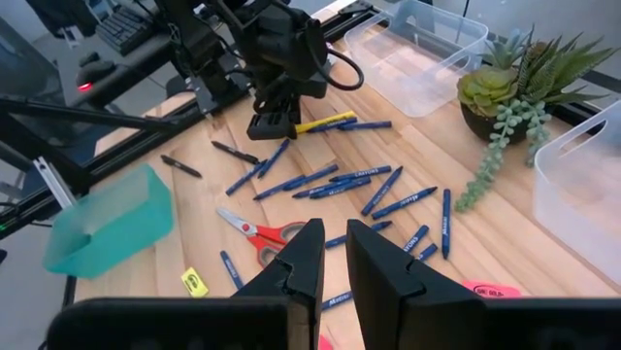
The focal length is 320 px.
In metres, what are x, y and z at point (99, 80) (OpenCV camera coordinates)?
(-0.594, -0.278, 0.891)

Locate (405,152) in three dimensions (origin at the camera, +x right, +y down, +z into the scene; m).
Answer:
(0.138, -0.036, 0.442)

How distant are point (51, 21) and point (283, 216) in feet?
11.995

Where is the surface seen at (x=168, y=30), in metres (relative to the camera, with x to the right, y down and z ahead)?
(-0.251, -0.266, 0.566)

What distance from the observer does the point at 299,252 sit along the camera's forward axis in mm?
78

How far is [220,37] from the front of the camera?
1.991 ft

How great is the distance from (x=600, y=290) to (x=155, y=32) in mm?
1131

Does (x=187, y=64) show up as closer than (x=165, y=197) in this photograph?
No

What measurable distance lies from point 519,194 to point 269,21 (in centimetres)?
34.0

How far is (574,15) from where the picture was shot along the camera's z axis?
168.7 centimetres

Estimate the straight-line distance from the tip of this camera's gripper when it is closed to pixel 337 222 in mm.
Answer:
305

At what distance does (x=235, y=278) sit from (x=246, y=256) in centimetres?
3.3

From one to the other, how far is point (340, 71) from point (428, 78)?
0.217 m

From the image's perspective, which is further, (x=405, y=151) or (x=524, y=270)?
(x=405, y=151)

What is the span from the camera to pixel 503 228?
0.333 meters

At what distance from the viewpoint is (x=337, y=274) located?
0.365 m

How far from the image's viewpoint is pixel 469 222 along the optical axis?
0.350m

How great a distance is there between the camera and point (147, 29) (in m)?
0.942

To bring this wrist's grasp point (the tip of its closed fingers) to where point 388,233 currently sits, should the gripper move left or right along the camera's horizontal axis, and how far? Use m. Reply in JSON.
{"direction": "right", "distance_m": 0.087}

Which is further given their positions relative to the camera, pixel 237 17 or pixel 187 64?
pixel 187 64

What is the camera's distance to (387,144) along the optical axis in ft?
1.518

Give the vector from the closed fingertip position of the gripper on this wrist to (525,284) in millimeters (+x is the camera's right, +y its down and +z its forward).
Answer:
(197, 83, 186)

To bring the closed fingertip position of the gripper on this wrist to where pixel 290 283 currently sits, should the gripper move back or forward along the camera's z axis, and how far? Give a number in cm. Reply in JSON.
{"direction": "back", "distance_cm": 4.7}

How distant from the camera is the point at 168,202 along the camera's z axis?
53.2cm

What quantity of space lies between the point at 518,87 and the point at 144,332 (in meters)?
0.415

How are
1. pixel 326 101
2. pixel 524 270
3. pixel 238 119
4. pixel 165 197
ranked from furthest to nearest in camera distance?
pixel 238 119 → pixel 326 101 → pixel 165 197 → pixel 524 270

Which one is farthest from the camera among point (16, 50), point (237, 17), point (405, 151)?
point (16, 50)
